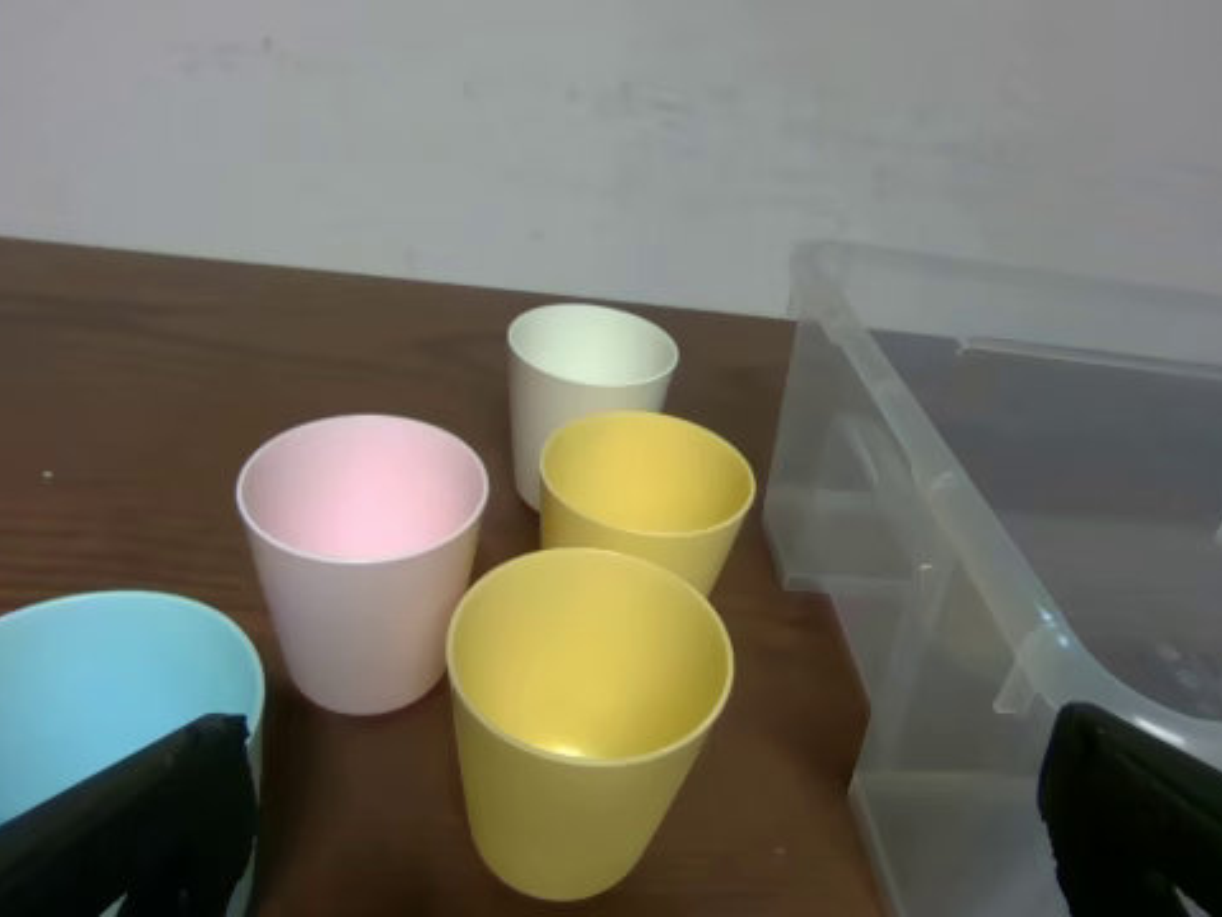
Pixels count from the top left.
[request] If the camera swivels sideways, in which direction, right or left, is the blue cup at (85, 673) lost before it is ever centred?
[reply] right
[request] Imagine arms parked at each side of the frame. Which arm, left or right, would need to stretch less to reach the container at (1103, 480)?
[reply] right
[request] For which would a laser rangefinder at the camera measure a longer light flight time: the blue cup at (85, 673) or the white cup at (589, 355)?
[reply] the white cup
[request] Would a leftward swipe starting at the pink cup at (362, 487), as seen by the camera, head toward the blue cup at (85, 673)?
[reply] yes
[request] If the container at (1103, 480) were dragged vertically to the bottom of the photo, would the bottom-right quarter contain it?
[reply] yes
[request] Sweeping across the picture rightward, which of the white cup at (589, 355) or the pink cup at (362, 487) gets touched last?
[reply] the white cup
